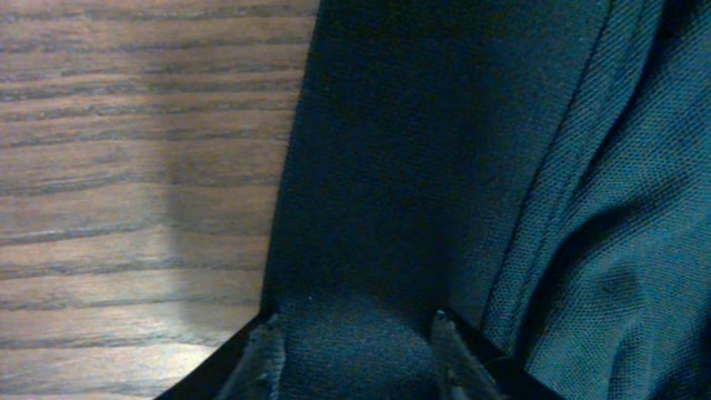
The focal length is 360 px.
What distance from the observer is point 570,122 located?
0.275ft

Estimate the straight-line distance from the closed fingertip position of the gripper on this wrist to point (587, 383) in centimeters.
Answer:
6.5

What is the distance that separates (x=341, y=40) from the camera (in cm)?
8.0

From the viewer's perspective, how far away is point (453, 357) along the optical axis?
7.6cm

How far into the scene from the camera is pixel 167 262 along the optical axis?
9.2 centimetres

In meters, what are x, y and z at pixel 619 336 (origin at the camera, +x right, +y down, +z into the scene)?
(0.069, 0.036, 0.094)

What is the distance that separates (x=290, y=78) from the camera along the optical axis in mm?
82

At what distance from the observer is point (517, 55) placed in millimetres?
81

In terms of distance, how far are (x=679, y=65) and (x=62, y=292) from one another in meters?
0.16

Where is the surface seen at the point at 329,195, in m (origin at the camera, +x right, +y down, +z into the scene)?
(-0.007, -0.001, 0.086)

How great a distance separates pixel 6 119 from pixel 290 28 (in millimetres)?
68

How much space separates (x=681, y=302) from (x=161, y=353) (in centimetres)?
14.2

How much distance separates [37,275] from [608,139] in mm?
145

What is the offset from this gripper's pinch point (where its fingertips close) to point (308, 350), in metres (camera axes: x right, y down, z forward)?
(-0.012, 0.006, 0.001)

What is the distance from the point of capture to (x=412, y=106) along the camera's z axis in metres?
0.08

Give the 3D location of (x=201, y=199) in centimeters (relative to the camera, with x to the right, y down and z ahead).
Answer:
(-3.8, 0.0, 8.8)

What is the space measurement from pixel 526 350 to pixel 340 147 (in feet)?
0.23

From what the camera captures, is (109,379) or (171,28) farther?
(109,379)

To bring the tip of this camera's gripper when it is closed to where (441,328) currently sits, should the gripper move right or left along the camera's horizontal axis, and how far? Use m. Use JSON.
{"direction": "right", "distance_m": 0.021}

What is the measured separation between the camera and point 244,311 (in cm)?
9.6

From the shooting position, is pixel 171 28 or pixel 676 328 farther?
pixel 676 328

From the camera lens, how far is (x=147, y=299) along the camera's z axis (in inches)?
3.69

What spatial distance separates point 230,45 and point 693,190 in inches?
4.42
